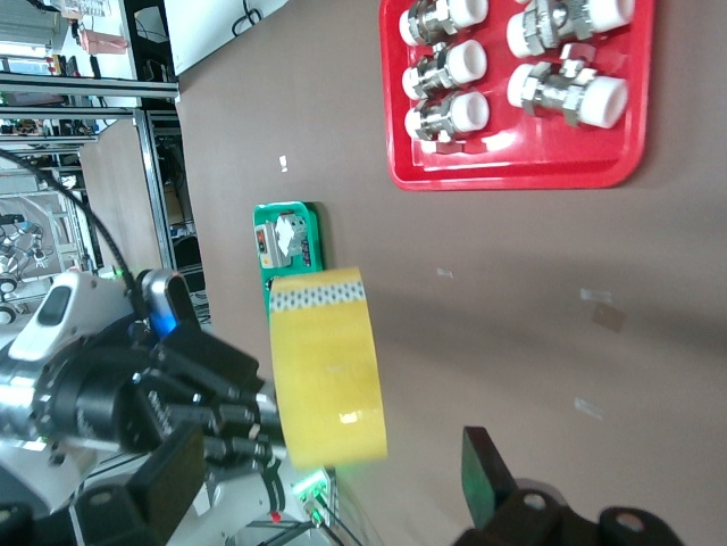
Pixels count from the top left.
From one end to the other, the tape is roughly 3.9 in.
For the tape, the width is 2.0 in.
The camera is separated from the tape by 8.5 in.
